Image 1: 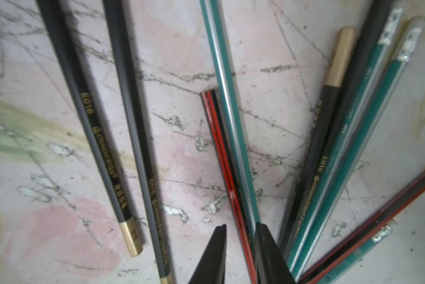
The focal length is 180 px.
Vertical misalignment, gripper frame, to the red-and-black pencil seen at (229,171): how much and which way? 0.028 meters up
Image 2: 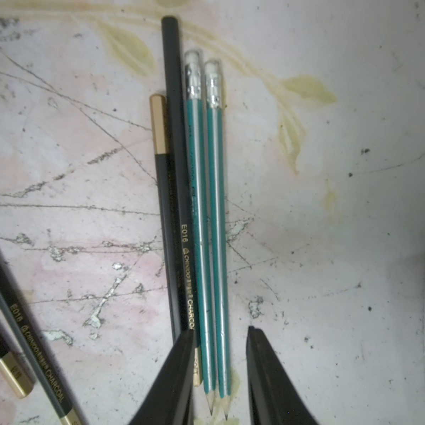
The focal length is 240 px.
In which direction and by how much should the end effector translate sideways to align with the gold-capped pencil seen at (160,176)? 0.029 meters left
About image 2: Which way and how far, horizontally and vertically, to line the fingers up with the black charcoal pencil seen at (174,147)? 0.021 meters left, 0.061 meters up
